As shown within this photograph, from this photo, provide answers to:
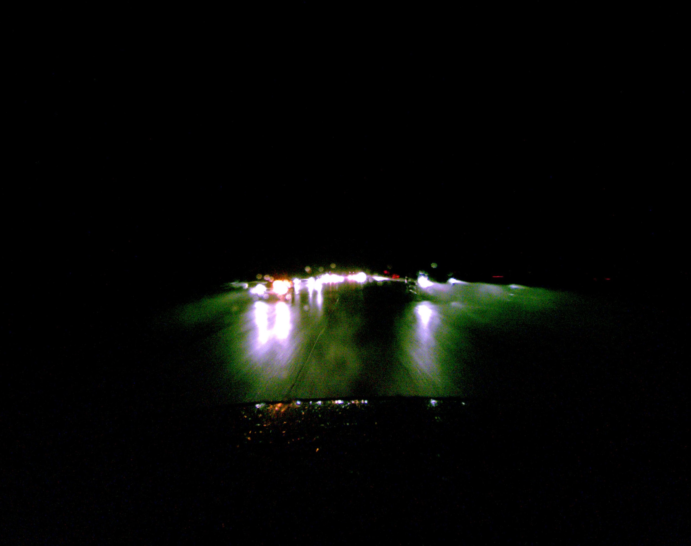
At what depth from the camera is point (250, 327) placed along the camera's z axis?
26.8 feet

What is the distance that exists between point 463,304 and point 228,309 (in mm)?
12163

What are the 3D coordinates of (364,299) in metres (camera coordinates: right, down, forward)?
(1.12, 1.55, 15.85)

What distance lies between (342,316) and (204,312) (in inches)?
290

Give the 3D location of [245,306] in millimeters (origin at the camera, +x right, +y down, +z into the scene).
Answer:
(-5862, 1774, 13992)

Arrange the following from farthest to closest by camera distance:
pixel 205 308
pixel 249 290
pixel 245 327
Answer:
pixel 249 290
pixel 205 308
pixel 245 327

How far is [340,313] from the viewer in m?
10.4

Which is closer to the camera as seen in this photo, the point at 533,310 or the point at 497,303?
the point at 533,310

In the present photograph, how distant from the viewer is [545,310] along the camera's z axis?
30.3ft

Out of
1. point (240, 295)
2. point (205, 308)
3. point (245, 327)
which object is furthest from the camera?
point (240, 295)

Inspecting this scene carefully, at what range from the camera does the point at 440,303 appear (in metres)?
12.5

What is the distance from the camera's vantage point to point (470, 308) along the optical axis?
10703mm

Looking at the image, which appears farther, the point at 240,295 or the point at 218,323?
the point at 240,295

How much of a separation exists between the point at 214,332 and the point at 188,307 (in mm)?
8240

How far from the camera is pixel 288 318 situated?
958 cm

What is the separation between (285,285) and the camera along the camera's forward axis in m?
18.2

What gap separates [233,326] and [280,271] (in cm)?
6506

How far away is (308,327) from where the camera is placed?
7.96 metres

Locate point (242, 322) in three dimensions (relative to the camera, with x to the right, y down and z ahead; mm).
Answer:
(-3961, 1769, 9212)

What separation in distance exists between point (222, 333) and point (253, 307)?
591 centimetres

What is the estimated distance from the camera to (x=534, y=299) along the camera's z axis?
33.1 ft

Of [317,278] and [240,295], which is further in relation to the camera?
[317,278]

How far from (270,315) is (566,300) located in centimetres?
1137
